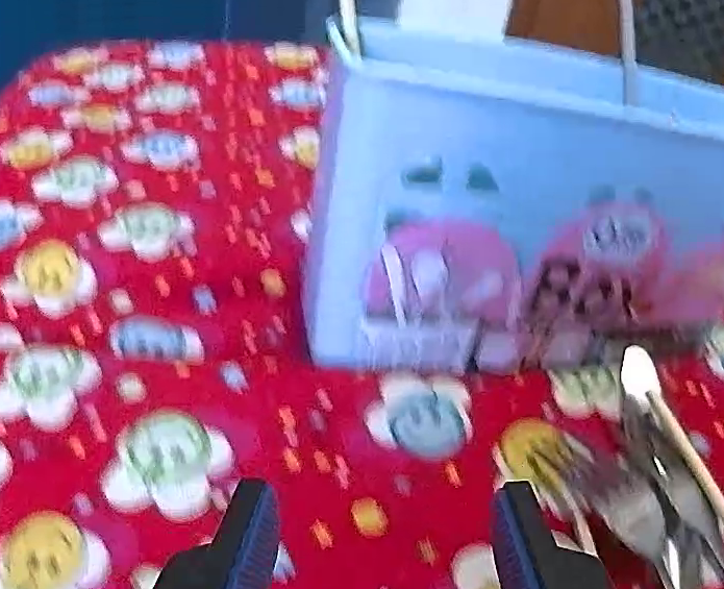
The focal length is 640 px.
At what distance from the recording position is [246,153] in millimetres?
340

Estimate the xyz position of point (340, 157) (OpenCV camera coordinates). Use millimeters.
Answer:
(-7, -42, 195)

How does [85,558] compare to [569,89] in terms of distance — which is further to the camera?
[569,89]

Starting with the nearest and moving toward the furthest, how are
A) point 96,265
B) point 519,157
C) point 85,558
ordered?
point 85,558
point 519,157
point 96,265

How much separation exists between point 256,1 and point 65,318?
932 mm

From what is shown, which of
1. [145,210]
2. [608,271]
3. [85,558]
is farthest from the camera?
[145,210]

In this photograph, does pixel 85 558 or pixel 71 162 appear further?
pixel 71 162

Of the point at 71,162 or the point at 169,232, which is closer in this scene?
the point at 169,232

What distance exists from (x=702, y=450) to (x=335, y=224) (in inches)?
6.32

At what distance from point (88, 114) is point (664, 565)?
37.0 cm

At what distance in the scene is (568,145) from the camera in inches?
7.40

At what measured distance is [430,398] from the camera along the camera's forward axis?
0.224 meters

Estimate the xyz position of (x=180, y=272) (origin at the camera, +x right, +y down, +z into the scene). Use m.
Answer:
(-0.077, -0.010, 0.266)

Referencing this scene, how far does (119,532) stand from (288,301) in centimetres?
13.1

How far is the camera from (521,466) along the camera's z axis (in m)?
0.203

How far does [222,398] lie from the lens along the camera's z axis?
0.214 m

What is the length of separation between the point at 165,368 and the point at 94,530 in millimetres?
68

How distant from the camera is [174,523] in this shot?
17.4 centimetres

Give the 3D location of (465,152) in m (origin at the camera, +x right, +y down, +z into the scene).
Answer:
(0.031, -0.043, 0.188)

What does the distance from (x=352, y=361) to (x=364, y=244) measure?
0.051 m

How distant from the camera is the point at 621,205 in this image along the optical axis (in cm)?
20.4

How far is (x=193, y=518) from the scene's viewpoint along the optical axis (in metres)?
0.176

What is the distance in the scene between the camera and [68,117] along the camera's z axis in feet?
1.137
